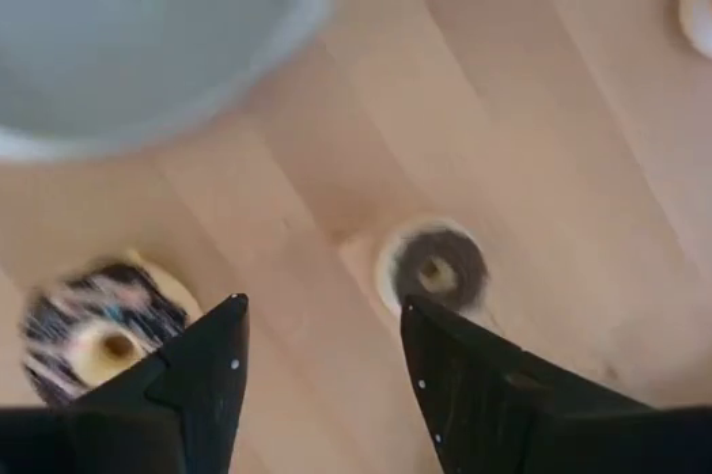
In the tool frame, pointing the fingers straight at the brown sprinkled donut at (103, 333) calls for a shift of 9.4 centimetres left and 4.9 centimetres down.
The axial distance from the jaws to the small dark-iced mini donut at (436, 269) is 7.9 centimetres.
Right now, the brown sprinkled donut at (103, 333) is 12.7 centimetres from the gripper tips.
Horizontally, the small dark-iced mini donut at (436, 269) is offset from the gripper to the right.
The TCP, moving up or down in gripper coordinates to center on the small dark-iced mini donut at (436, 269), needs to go 2.2 centimetres down.
